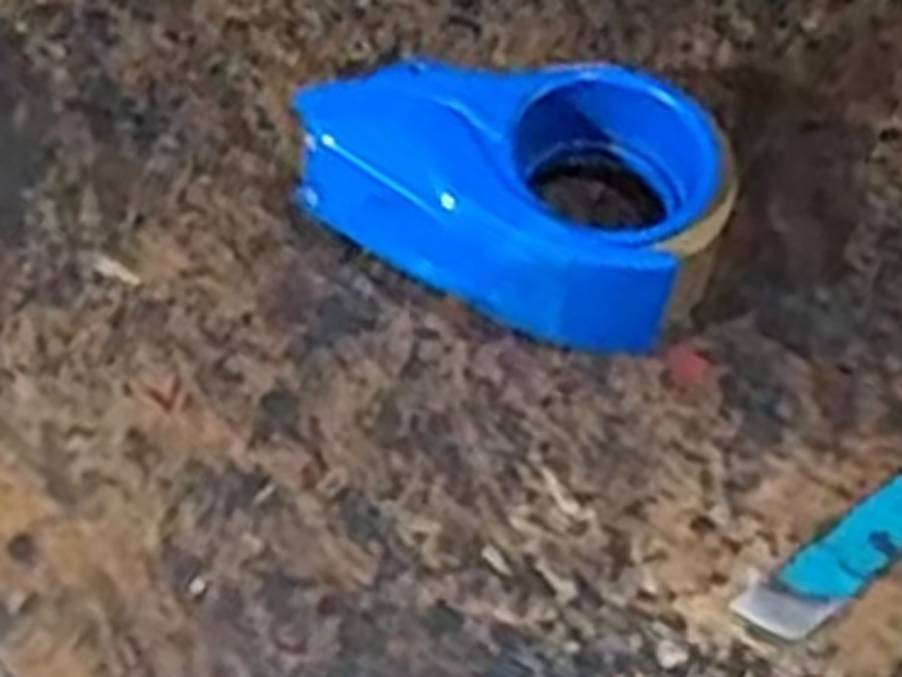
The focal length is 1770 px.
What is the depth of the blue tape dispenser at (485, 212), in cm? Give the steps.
Edges: (295, 198), (733, 206)
True span ≈ 16.9 cm
Span in the image = sqrt((733 - 295)^2 + (206 - 198)^2) = 438 px
Depth = focal length * true span / span in the image = 1770 * 16.9 / 438 = 68.3 cm
